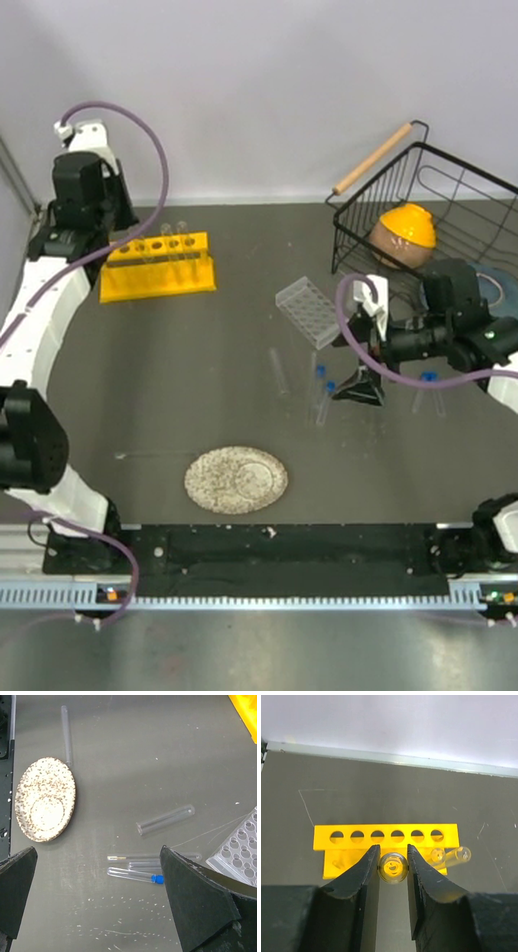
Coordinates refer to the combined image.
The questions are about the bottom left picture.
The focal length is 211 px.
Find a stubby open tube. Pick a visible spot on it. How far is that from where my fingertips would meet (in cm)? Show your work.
Where the fingertips would meet: at (98, 853), depth ≈ 14.9 cm
Stubby open tube: at (166, 819), depth ≈ 35.8 cm
Ahead = object depth - fingertip depth = 35.8 - 14.9 = 20.9 cm
Right of the fingertips ≈ 11.1 cm
Down from the fingertips ≈ -3.0 cm
Total distance = √(ahead² + right² + down²) = √(20.9² + 11.1² + (-3.0)²) = 23.9 cm
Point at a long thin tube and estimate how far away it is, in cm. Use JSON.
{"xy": [66, 735], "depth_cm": 43.6}
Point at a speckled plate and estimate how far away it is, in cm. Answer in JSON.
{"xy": [45, 799], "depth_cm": 38.7}
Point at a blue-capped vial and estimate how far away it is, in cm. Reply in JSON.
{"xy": [135, 876], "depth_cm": 33.4}
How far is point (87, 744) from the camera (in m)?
0.42
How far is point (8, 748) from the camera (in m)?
0.43
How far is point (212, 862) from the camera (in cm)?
31.5
